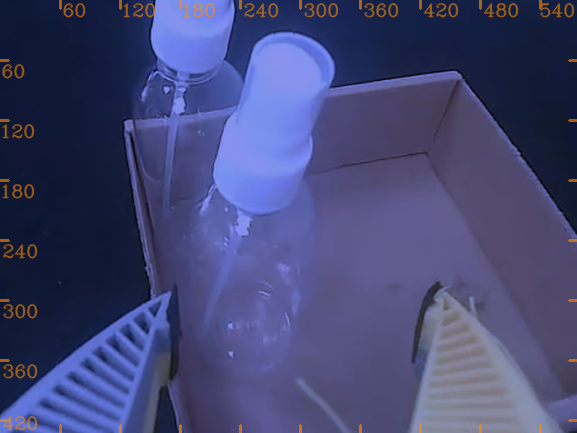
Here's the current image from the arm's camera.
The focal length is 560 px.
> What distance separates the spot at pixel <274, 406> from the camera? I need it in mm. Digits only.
220
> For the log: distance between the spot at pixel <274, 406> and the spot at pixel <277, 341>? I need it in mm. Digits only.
25
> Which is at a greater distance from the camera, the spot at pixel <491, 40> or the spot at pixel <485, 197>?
spot at pixel <491, 40>
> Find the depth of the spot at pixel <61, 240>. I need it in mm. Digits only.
250
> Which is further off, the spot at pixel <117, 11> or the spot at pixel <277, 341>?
spot at pixel <117, 11>
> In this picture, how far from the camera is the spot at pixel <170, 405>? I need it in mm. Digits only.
215
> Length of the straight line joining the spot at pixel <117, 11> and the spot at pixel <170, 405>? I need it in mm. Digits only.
253
